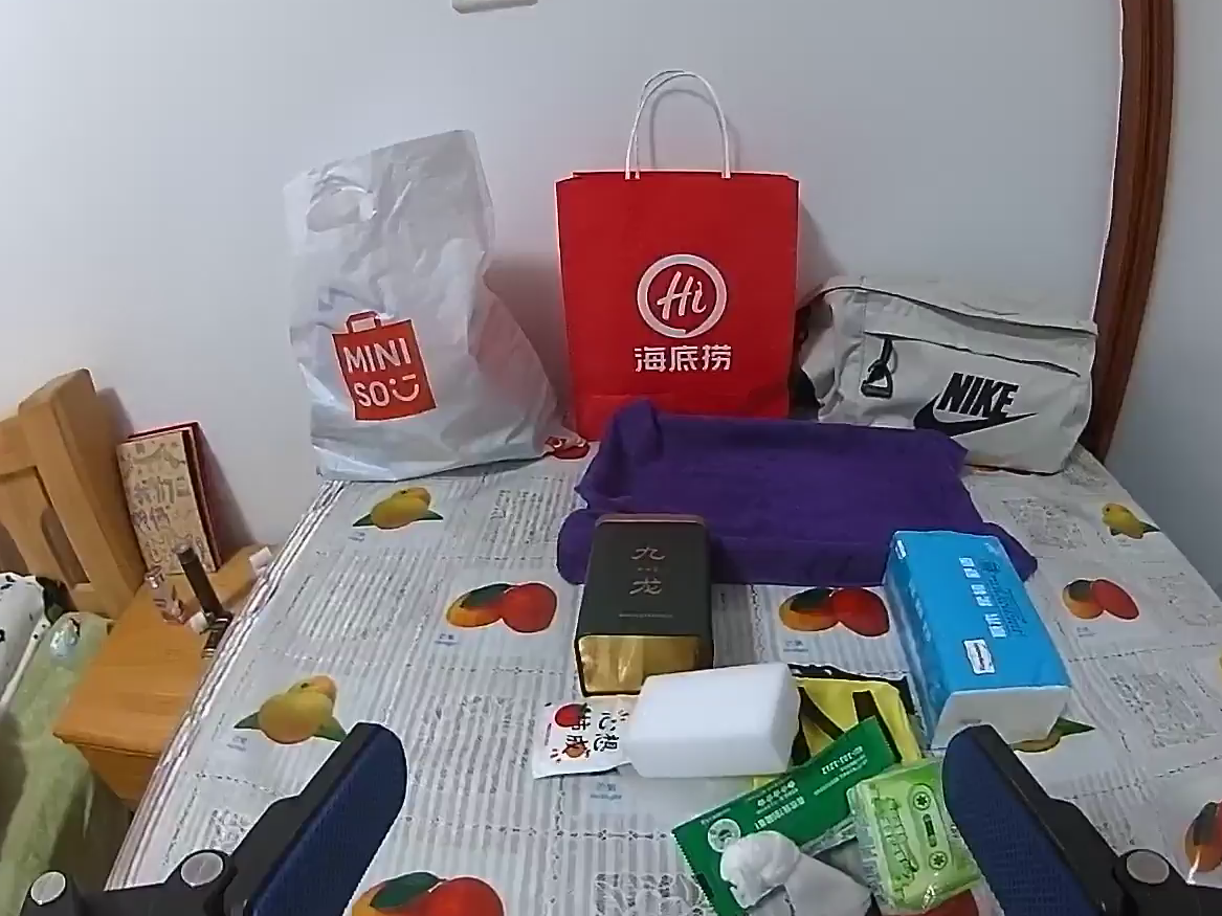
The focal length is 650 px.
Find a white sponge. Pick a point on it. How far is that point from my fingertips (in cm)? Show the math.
Where the fingertips would meet: pixel (675, 714), depth ≈ 13.1 cm
White sponge: pixel (701, 723), depth ≈ 29.7 cm
Ahead = object depth − fingertip depth = 29.7 − 13.1 = 16.6 cm
Right of the fingertips ≈ 1.2 cm
Down from the fingertips ≈ 4.9 cm
Total distance = √(ahead² + right² + down²) = √(16.6² + 1.2² + 4.9²) = 17.3 cm
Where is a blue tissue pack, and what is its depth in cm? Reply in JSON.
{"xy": [980, 652], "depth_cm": 35.0}
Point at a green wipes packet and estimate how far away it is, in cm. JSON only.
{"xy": [916, 861], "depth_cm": 27.2}
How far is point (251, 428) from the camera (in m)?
0.721
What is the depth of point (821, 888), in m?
0.274
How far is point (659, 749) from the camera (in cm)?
30.5
